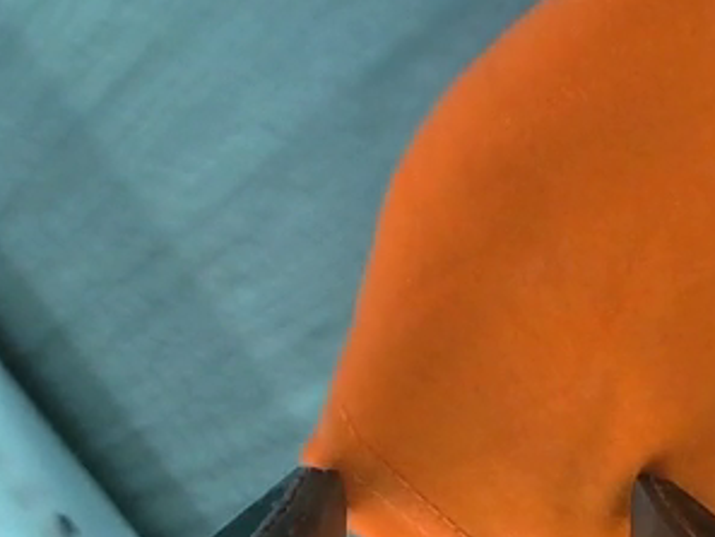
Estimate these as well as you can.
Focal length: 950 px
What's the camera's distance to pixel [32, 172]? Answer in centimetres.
20.0
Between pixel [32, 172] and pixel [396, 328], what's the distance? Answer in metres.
0.089
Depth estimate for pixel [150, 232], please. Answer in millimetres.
187
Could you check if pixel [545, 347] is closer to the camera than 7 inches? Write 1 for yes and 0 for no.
1
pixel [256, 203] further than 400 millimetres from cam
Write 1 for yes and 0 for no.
0
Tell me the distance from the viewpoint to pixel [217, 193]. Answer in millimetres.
171
